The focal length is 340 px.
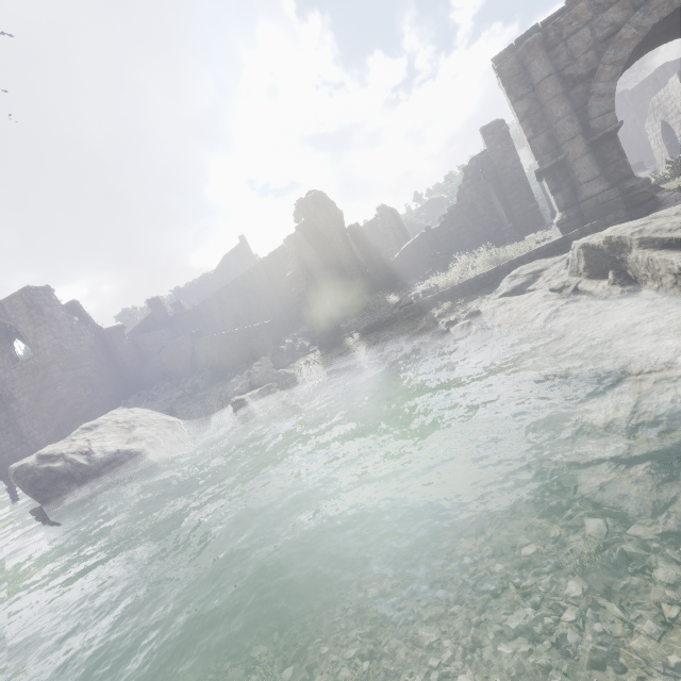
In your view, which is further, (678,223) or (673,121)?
(673,121)

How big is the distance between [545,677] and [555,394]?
147 inches

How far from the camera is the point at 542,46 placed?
9.92 m

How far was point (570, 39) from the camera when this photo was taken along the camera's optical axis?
381 inches

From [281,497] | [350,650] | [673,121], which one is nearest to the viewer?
[350,650]

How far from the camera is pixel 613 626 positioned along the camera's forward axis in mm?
2781

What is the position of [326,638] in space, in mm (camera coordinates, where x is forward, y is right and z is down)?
(3971, -168, 3481)

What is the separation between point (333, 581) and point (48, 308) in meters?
29.2

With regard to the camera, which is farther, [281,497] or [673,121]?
[673,121]

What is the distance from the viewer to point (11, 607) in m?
8.59

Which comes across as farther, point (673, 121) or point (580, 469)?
point (673, 121)

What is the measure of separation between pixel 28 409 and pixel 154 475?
20.5 metres

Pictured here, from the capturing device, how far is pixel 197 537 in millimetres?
7926

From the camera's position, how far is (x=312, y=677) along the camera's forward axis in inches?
142

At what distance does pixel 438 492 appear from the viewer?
535 cm

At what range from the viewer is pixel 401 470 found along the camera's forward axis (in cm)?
646

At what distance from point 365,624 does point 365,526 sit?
1674mm

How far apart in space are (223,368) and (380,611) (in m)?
18.8

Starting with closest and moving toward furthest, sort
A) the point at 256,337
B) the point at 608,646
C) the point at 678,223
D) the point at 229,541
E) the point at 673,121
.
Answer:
the point at 608,646, the point at 678,223, the point at 229,541, the point at 256,337, the point at 673,121

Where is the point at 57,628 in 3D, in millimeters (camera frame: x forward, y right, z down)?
(6941, -5759, 5868)

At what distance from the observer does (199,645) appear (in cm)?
484

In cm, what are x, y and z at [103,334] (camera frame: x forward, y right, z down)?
(2734, -1901, -47)

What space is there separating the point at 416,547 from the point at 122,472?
10447mm
